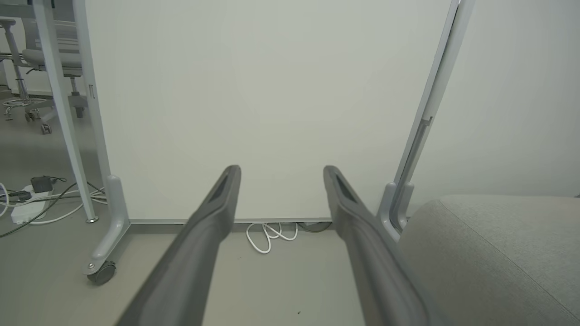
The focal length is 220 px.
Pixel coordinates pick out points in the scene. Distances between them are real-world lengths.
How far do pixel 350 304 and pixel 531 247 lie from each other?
1.474ft

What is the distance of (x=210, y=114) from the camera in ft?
2.10

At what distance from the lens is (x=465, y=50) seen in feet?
2.24

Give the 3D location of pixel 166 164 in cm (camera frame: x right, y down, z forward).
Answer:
(-38.1, 2.5, 67.7)

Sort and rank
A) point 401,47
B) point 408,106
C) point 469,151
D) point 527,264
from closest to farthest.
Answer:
point 527,264 < point 401,47 < point 408,106 < point 469,151

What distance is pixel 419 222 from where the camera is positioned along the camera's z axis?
594 mm

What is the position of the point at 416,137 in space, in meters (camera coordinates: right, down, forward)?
(0.456, -0.068, 0.795)

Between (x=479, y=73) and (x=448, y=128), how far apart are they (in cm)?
20.1

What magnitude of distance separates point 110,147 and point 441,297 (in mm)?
940

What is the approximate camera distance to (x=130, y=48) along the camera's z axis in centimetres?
54.3

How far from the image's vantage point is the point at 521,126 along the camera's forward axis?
836 mm

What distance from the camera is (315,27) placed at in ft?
1.94

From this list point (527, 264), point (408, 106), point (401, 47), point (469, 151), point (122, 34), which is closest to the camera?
point (527, 264)

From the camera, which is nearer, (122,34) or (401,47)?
(122,34)

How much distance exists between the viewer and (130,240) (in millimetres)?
744

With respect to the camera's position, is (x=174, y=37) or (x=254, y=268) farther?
(x=254, y=268)

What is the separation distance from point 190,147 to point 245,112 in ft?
0.65

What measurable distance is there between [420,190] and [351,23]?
68.8 cm

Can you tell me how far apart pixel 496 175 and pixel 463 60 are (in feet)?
1.84

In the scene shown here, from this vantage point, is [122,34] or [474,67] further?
[474,67]

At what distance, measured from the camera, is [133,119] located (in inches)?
24.06

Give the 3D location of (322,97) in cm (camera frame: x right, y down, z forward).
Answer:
(9.9, -17.9, 67.3)

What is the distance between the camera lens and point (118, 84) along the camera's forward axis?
57.0 cm
